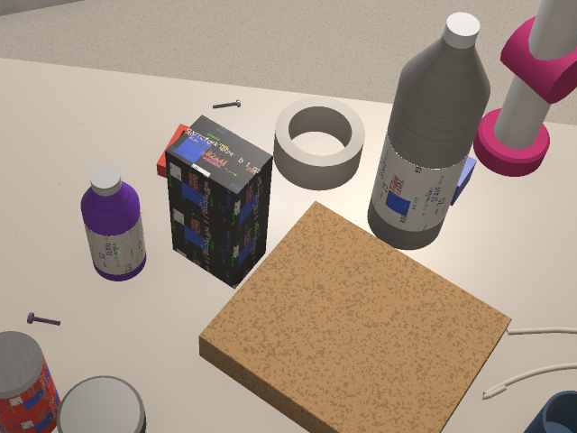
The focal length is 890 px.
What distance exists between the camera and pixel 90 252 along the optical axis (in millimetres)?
972

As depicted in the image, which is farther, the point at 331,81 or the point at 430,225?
the point at 331,81

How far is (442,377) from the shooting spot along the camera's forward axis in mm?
897

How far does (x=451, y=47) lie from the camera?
2.660 ft

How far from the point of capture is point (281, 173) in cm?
108.4

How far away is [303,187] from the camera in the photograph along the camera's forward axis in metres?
1.075

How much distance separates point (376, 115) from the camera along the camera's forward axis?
45.24 inches

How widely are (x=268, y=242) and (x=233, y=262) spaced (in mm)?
92

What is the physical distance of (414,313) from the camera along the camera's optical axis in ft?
3.070

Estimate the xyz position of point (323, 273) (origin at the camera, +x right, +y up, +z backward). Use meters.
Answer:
(0.037, -0.061, -0.956)

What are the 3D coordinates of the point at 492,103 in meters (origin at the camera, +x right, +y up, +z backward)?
(0.525, 0.291, -2.314)

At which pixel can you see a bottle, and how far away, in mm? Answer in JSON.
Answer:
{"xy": [429, 137], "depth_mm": 870}

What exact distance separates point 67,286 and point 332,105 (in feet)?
1.248

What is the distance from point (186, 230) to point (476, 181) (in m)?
0.371

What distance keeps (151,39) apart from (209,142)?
157.1 cm

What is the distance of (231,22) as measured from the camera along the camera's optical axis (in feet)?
7.951

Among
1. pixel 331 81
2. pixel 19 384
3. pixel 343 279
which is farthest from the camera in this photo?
pixel 331 81
